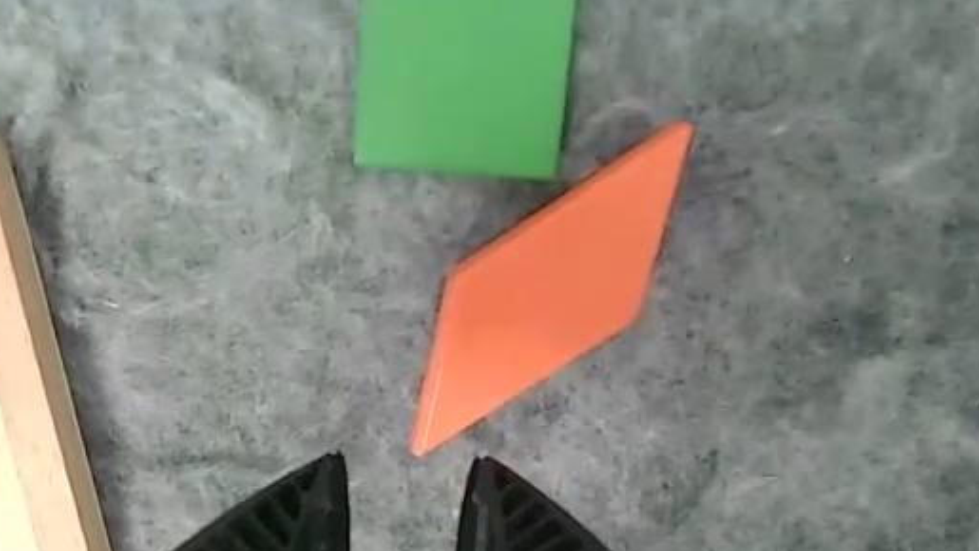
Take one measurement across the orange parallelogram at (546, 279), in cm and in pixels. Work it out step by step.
Real size: about 2.6 cm
Edges: (513, 230), (591, 347)
Apparent size = sqrt((591 - 513)^2 + (347 - 230)^2) = 141 px
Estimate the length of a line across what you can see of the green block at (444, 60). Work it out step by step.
Real size: about 3.5 cm
Edges: (359, 53), (567, 71)
Apparent size = sqrt((567 - 359)^2 + (71 - 53)^2) = 209 px
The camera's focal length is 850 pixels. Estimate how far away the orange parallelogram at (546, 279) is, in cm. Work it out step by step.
Distance from the camera = focal length * real size / apparent size = 850 * 2.6 / 141 = 15.7 cm
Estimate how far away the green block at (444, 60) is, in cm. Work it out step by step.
Distance from the camera = focal length * real size / apparent size = 850 * 3.5 / 209 = 14.2 cm
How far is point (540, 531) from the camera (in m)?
0.114
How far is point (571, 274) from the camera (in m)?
0.152
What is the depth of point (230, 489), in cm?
17.1
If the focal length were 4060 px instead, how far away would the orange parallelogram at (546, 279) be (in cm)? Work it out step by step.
Distance from the camera = focal length * real size / apparent size = 4060 * 2.6 / 141 = 74.9 cm
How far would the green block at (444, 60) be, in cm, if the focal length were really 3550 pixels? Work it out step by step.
Distance from the camera = focal length * real size / apparent size = 3550 * 3.5 / 209 = 59.4 cm
